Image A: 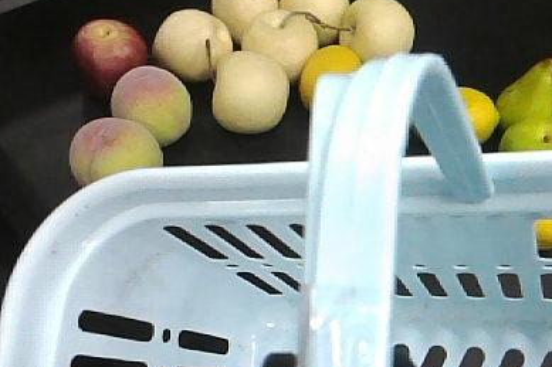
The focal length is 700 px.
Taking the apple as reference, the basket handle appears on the right side in the photo.
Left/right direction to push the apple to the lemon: right.
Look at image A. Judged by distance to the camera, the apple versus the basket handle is farther.
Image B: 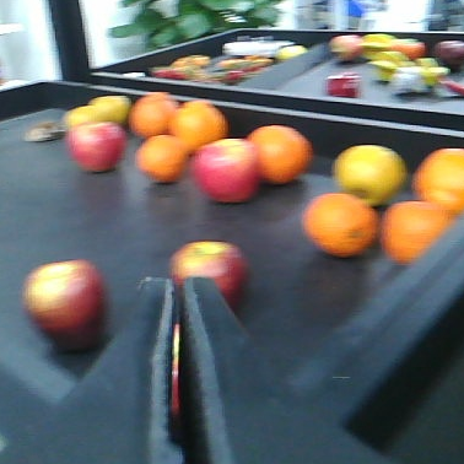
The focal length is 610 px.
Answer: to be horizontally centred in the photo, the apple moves right.
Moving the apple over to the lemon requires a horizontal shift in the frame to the right.
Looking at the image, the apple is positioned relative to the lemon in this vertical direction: down.
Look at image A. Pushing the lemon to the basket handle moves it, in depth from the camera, closer
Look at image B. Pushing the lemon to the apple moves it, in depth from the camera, closer
